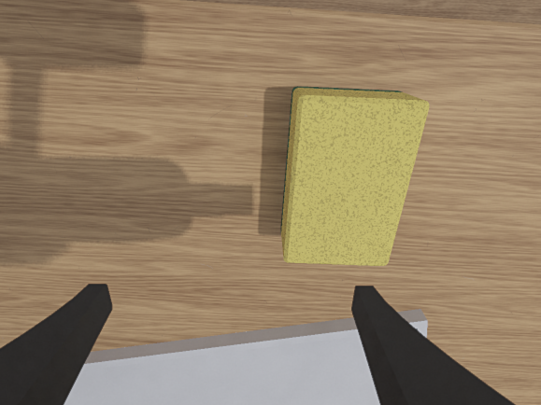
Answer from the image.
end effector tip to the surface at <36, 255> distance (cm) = 18.0
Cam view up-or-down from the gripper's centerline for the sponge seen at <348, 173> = up
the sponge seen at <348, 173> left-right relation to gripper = right
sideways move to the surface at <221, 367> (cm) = 2.2 left
